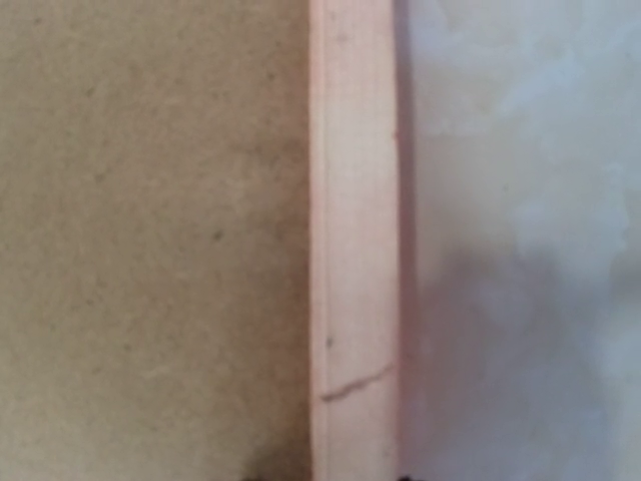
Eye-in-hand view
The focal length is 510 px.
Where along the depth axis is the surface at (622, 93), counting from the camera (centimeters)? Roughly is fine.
10 centimeters
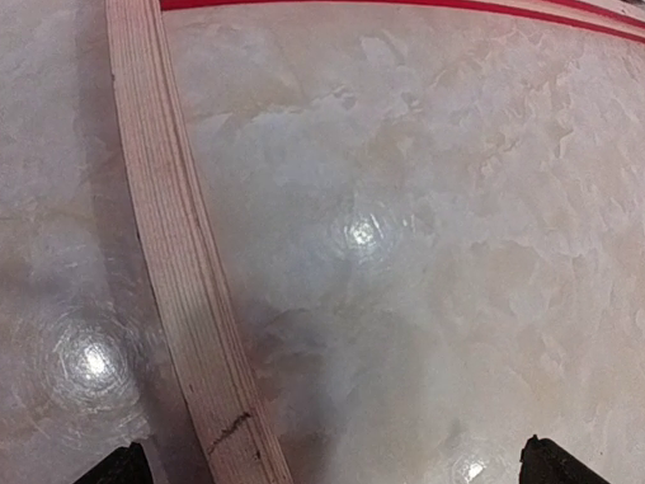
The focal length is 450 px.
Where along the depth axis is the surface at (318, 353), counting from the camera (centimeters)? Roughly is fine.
13 centimeters
